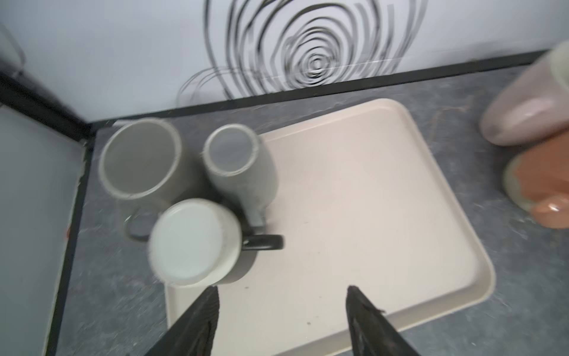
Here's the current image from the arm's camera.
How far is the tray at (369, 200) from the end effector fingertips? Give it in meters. 0.216m.
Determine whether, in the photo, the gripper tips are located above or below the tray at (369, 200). Below.
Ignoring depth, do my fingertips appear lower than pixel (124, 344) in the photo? No.
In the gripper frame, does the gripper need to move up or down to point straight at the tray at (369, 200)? Down.
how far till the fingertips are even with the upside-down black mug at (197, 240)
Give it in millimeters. 69mm.
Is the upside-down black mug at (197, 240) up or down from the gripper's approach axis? Down.
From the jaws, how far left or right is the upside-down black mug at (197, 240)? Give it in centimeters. 7.0cm left.
